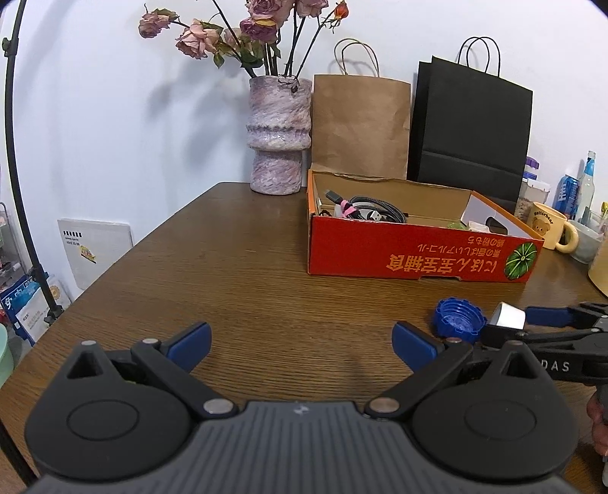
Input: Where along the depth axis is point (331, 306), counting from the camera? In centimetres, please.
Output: 26.4 centimeters
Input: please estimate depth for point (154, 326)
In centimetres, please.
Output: 22.1 centimeters
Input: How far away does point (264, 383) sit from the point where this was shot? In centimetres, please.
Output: 18.3 centimeters
